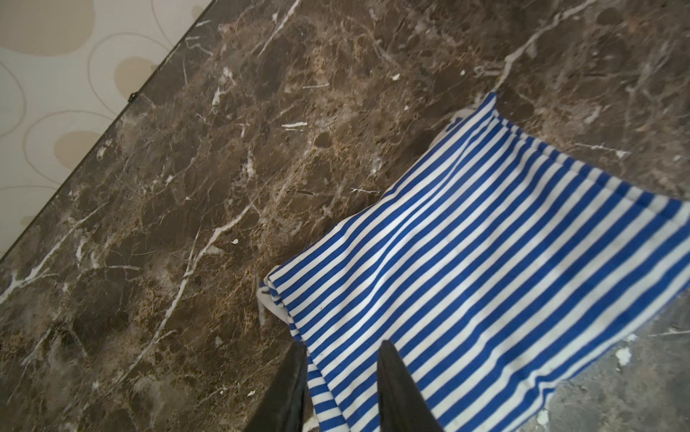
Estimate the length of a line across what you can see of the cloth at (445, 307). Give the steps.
Physical size ~ 22.6 cm
Edge pixels: (317, 413), (607, 174)
Size in the image = sqrt((607 - 317)**2 + (413 - 174)**2) = 376 px
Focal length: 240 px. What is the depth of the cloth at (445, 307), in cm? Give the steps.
Depth = focal length * physical size / size in the image = 240 * 22.6 / 376 = 14.4 cm
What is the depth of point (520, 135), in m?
0.175
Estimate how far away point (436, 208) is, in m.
0.180
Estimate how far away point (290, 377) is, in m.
0.074
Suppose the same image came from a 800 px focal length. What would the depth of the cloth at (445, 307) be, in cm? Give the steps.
Depth = focal length * physical size / size in the image = 800 * 22.6 / 376 = 48.1 cm
